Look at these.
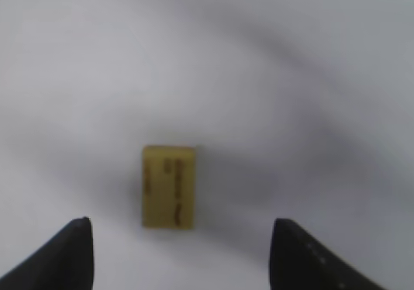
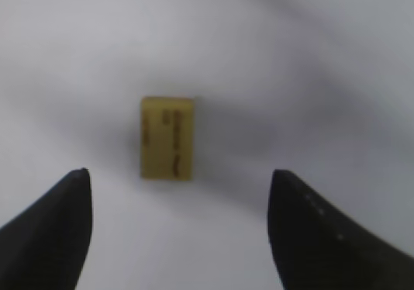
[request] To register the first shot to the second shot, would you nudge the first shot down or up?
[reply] up
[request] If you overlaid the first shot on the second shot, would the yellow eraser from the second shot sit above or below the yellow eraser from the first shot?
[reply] above
